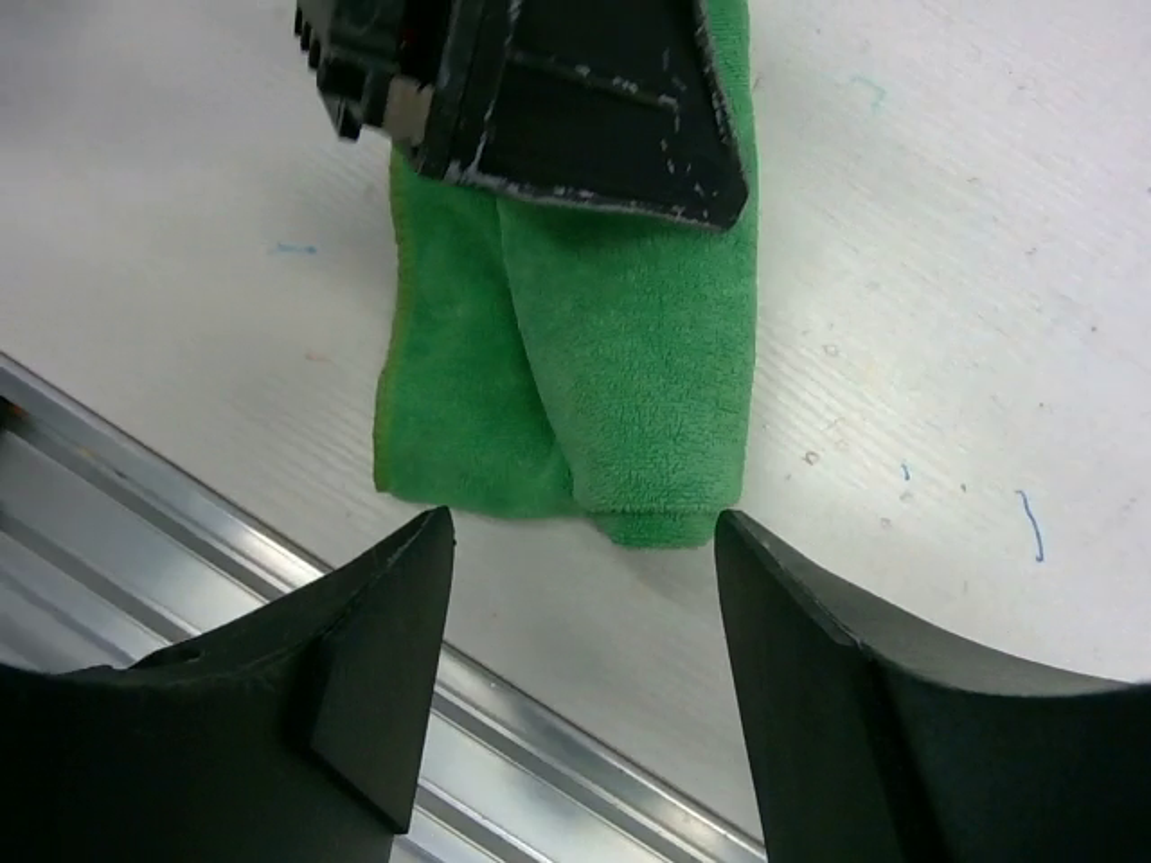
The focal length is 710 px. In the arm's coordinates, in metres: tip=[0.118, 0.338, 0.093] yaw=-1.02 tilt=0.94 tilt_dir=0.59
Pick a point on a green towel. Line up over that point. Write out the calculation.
Green towel: at (572, 351)
Going straight down, the gripper lands at: (591, 520)
Gap right in the picture ≈ -0.005 m
Gap up in the picture ≈ 0.043 m
Picture right, in the arm's axes = (cos(yaw), sin(yaw)) = (cos(-1.02), sin(-1.02)) = (0.523, -0.852)
Picture up, in the arm's axes = (-sin(yaw), cos(yaw)) = (0.852, 0.523)
Move = gap right × picture right + gap up × picture up = -0.005 × (0.523, -0.852) + 0.043 × (0.852, 0.523) = (0.034, 0.027) m
Target = tip + move = (0.118, 0.338) + (0.034, 0.027) = (0.152, 0.365) m
Distance to move = √(0.034² + 0.027²) = 0.043 m
Lined up before the move (within 0.02 m)? 0.043 ≥ 0.02, so no
